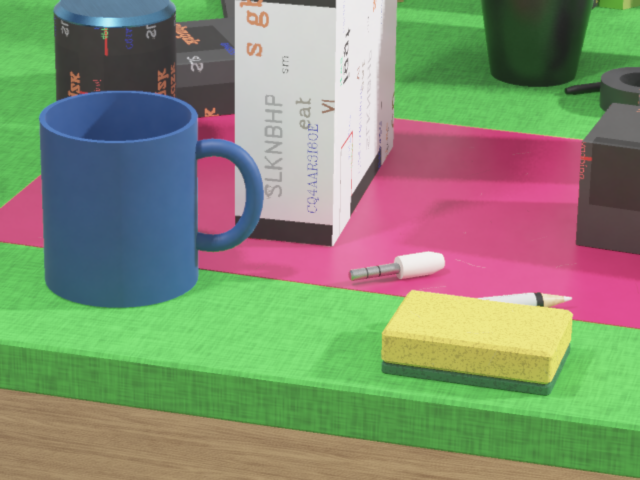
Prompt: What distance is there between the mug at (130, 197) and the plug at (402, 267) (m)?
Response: 0.16 m.

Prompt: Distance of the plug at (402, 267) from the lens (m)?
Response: 1.32 m.

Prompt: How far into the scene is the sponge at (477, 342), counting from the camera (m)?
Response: 1.19 m.

